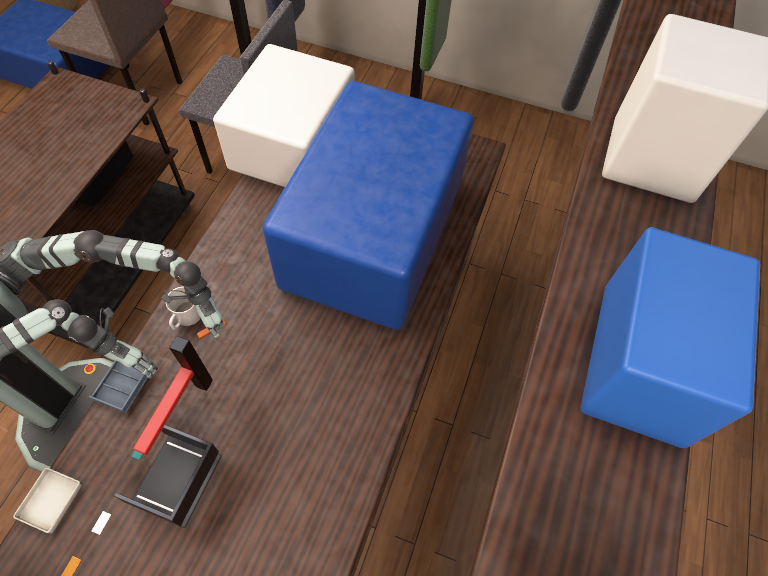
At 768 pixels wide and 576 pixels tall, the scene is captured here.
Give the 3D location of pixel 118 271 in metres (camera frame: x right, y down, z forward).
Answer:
(-1.339, -0.083, 2.949)

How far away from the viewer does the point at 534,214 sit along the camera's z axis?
11.128 ft

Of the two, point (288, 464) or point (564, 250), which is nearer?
point (564, 250)

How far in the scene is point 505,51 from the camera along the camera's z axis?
3.599 meters

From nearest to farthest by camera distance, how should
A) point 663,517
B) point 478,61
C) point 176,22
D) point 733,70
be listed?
point 663,517 < point 733,70 < point 478,61 < point 176,22

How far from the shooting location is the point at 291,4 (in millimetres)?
2788

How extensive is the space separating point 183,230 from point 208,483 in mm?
1862

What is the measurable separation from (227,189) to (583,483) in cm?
284.5

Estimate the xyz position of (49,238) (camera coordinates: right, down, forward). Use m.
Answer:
(-0.968, -0.143, 1.692)

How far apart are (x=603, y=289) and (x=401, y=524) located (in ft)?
5.526

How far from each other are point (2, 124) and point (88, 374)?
114.5 cm

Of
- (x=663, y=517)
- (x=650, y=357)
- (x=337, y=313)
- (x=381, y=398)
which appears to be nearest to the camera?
(x=650, y=357)

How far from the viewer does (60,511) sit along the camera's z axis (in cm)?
167.7

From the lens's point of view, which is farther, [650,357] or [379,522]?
[379,522]

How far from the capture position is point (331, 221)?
1761mm

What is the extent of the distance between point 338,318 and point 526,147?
2175 millimetres

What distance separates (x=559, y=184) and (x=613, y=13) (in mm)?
1093

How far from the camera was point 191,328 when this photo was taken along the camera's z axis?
6.513 ft

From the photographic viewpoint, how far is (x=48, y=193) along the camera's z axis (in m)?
2.354

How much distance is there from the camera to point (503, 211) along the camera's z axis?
3395mm

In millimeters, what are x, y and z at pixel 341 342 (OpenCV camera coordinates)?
(-144, 184, 1978)

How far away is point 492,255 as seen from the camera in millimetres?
3238

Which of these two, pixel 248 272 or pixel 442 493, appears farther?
pixel 442 493
